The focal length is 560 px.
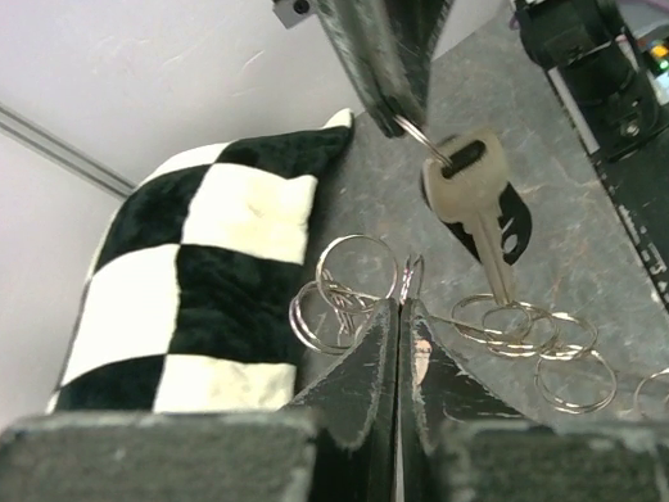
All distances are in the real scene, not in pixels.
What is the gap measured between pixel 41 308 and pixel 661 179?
830mm

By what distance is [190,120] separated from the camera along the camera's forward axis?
0.963 metres

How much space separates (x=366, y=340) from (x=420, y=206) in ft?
1.924

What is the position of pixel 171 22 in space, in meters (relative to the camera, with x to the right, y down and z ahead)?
(-0.235, -0.334, 0.839)

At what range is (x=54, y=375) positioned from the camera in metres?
0.829

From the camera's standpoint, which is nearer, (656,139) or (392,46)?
(392,46)

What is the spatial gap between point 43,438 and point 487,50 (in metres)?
0.806

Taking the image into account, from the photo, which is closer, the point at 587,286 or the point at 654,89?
the point at 587,286

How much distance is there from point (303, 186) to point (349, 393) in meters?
0.688

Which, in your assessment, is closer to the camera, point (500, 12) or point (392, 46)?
point (392, 46)

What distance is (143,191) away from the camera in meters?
0.807

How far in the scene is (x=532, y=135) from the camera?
2.017 ft

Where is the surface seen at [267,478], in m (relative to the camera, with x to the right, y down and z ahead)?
(-0.004, 0.013, 0.033)

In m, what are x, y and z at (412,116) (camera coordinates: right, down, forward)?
(0.018, -0.032, 0.128)

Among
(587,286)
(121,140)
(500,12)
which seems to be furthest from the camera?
(121,140)

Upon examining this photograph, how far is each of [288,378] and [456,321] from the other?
8.35 inches

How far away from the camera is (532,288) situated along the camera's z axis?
519mm

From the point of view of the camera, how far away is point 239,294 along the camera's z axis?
2.203ft

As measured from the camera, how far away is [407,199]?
28.14 inches

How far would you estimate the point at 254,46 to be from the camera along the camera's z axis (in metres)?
0.862

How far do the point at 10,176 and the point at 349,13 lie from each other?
94.1 cm

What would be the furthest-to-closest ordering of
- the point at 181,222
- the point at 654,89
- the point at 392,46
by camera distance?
the point at 181,222 > the point at 654,89 > the point at 392,46

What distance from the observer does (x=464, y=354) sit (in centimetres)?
53.9
